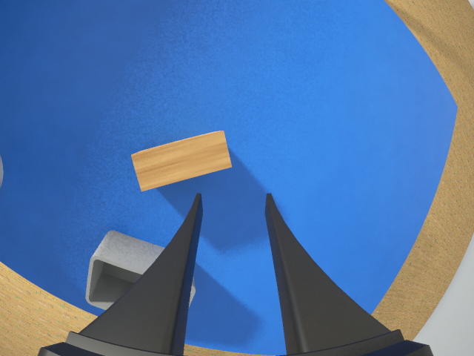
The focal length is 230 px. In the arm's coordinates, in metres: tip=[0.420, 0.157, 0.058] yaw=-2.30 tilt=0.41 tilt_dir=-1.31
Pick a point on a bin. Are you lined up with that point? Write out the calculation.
Bin: pixel (115, 277)
Spot straight below the gripper: (206, 169)
Offset right in the picture ≈ -0.134 m
Offset up in the picture ≈ -0.156 m
Picture right, in the arm's axes = (cos(yaw), sin(yaw)) = (cos(-2.30), sin(-2.30)) = (-0.666, -0.746)
Picture up, in the arm's axes = (-sin(yaw), cos(yaw)) = (0.746, -0.666)
Move = offset right × picture right + offset up × picture up = -0.134 × (-0.666, -0.746) + (-0.156) × (0.746, -0.666) = (-0.027, 0.204) m
Target = tip + move = (0.420, 0.157) + (-0.027, 0.204) = (0.393, 0.361) m
Length of the move = √((-0.027)² + 0.204²) = 0.206 m
Lined up (within 0.02 m)? 0.206 ≥ 0.02, so no
